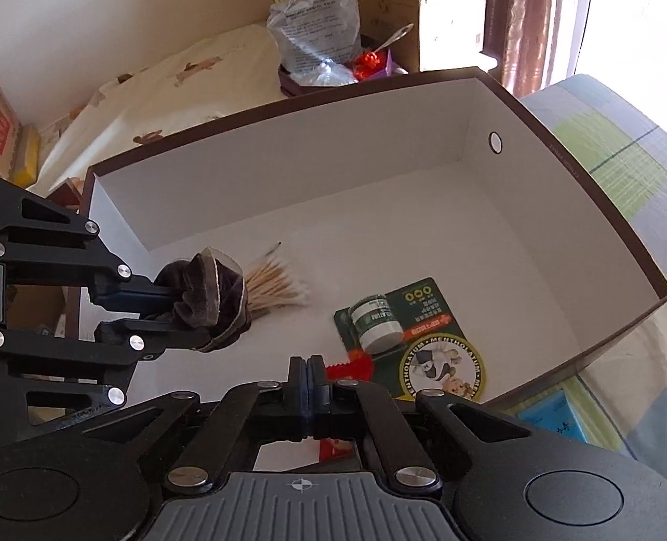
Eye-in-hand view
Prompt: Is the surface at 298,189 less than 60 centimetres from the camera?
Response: Yes

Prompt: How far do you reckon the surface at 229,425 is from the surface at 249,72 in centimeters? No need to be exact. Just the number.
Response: 122

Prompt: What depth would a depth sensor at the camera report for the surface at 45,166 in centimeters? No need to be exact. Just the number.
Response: 97

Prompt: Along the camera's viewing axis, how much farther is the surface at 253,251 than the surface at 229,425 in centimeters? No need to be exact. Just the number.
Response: 26

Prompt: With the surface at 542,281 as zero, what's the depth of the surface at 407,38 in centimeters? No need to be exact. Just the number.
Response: 63

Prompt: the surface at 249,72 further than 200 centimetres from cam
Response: No

